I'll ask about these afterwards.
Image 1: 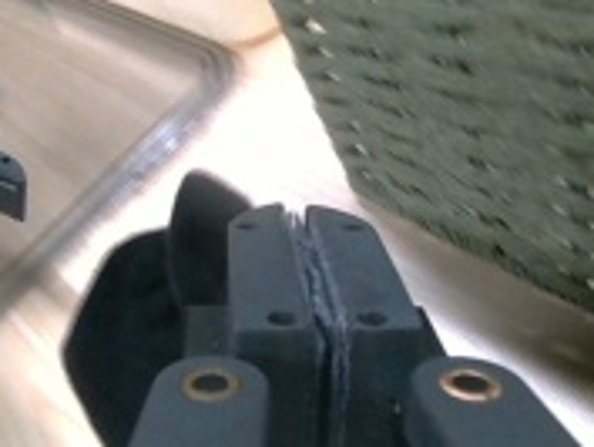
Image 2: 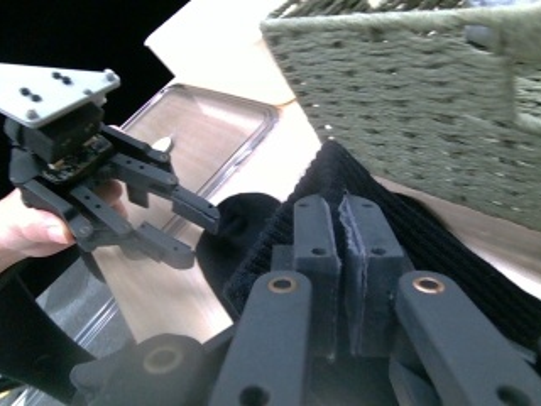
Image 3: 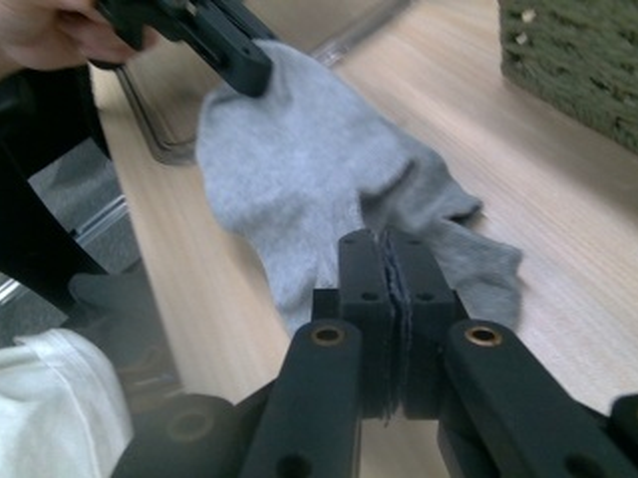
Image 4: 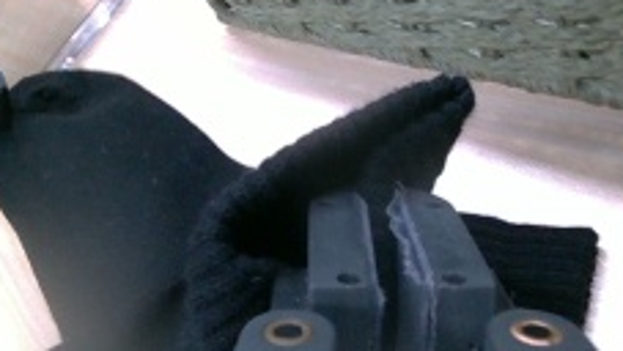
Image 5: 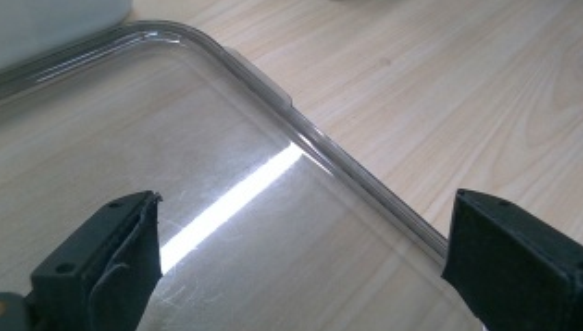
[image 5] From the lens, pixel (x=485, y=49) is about twenty-five centimetres away.
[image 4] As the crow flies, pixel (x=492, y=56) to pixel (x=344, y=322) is twelve centimetres.
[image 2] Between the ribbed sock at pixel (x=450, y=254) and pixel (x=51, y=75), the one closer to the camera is the ribbed sock at pixel (x=450, y=254).
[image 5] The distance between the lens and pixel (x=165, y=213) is fourteen centimetres.
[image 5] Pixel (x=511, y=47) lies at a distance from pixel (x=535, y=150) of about eight centimetres.
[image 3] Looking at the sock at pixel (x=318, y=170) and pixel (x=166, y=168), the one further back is pixel (x=166, y=168).
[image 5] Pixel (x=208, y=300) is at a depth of twelve centimetres.
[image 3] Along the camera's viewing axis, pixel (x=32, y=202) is forty-two centimetres out.
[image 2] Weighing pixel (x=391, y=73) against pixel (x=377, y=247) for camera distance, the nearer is pixel (x=377, y=247).
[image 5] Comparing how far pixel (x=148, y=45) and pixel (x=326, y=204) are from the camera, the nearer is pixel (x=326, y=204).
